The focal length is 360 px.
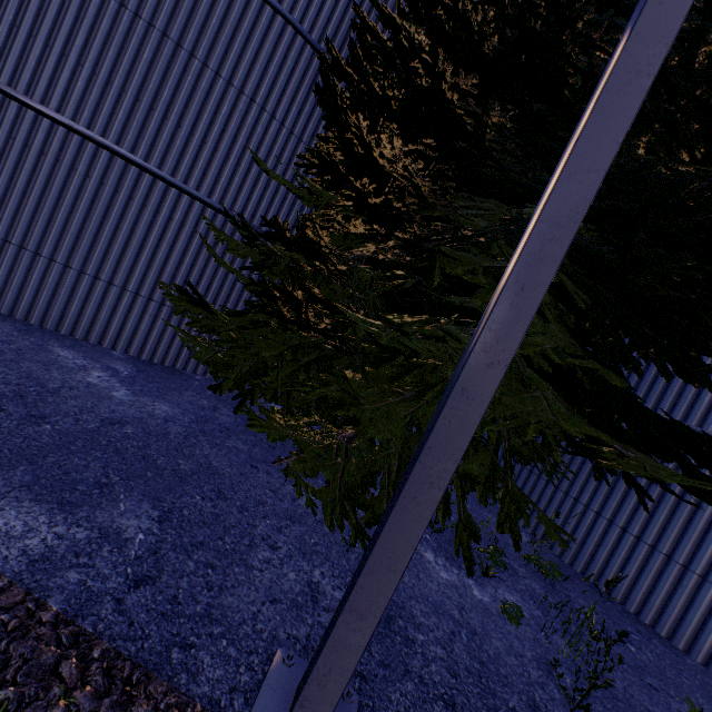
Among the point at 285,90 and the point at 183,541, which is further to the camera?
the point at 285,90

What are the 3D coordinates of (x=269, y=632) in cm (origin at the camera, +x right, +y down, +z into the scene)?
(-54, 173, 222)

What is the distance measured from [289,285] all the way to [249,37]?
445 cm

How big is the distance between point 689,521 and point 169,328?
8.39 meters

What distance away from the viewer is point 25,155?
481cm

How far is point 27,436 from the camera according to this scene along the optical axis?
2902 millimetres

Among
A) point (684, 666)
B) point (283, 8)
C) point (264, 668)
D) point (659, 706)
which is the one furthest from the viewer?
point (283, 8)

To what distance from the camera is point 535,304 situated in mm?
1578

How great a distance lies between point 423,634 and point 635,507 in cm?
463

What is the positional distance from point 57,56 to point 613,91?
6.61m

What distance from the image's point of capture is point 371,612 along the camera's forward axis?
1.67m

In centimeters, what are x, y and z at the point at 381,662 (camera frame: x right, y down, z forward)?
(17, 206, 239)

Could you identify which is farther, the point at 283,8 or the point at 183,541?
the point at 283,8

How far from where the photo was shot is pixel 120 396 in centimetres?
430

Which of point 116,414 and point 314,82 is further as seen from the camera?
point 314,82

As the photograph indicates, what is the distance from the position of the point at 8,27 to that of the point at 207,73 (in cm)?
234

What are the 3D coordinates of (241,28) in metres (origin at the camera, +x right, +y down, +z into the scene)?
(-1.72, -4.93, 5.36)

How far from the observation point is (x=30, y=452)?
275 cm

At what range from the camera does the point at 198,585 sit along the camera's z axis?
90.9 inches

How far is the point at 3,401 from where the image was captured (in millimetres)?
3201

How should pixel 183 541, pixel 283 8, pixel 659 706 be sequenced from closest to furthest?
pixel 183 541 → pixel 659 706 → pixel 283 8

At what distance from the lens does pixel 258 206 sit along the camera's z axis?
20.3ft

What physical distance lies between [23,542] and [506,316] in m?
2.92
